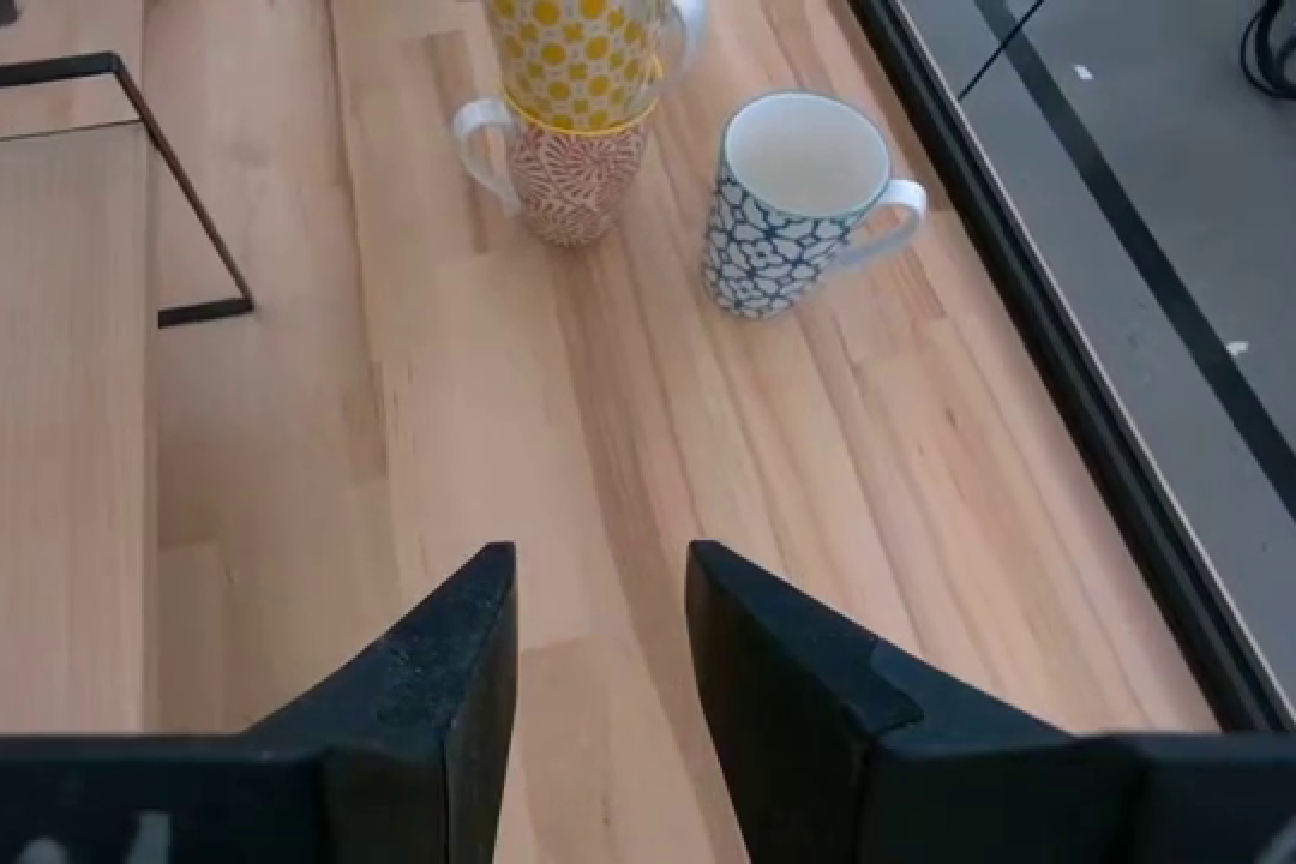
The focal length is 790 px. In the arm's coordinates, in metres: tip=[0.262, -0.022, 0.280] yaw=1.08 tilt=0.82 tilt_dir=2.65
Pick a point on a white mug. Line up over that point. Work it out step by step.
White mug: pixel (807, 181)
Spot straight below the gripper: (555, 755)
Gap right in the picture: about 0.132 m
Gap up in the picture: about 0.279 m
Picture right, in the arm's axes = (cos(yaw), sin(yaw)) = (cos(1.08), sin(1.08)) = (0.471, 0.882)
Picture up, in the arm's axes = (-sin(yaw), cos(yaw)) = (-0.882, 0.471)
Move = gap right * picture right + gap up * picture up = 0.132 * (0.471, 0.882) + 0.279 * (-0.882, 0.471) = (-0.184, 0.248) m
New position = tip + move = (0.262, -0.022) + (-0.184, 0.248) = (0.078, 0.226) m
Distance to move = sqrt((-0.184)^2 + 0.248^2) = 0.309 m
Lined up already (within 0.02 m)? 0.309 >= 0.02, so no
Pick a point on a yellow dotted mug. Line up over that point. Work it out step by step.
Yellow dotted mug: pixel (577, 46)
Spot straight below the gripper: (555, 755)
Gap right in the picture: about 0.006 m
Gap up in the picture: about 0.286 m
Picture right, in the arm's axes = (cos(yaw), sin(yaw)) = (cos(1.08), sin(1.08)) = (0.471, 0.882)
Picture up, in the arm's axes = (-sin(yaw), cos(yaw)) = (-0.882, 0.471)
Move = gap right * picture right + gap up * picture up = 0.006 * (0.471, 0.882) + 0.286 * (-0.882, 0.471) = (-0.249, 0.140) m
New position = tip + move = (0.262, -0.022) + (-0.249, 0.140) = (0.013, 0.118) m
Distance to move = sqrt((-0.249)^2 + 0.140^2) = 0.286 m
Lined up already (within 0.02 m)? 0.286 >= 0.02, so no
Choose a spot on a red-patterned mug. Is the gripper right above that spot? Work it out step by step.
Red-patterned mug: pixel (572, 169)
Spot straight below the gripper: (555, 755)
Gap right in the picture: about 0.007 m
Gap up in the picture: about 0.288 m
Picture right, in the arm's axes = (cos(yaw), sin(yaw)) = (cos(1.08), sin(1.08)) = (0.471, 0.882)
Picture up, in the arm's axes = (-sin(yaw), cos(yaw)) = (-0.882, 0.471)
Move = gap right * picture right + gap up * picture up = 0.007 * (0.471, 0.882) + 0.288 * (-0.882, 0.471) = (-0.251, 0.142) m
New position = tip + move = (0.262, -0.022) + (-0.251, 0.142) = (0.011, 0.120) m
Distance to move = sqrt((-0.251)^2 + 0.142^2) = 0.288 m
Lined up (within 0.02 m)? 0.288 >= 0.02, so no
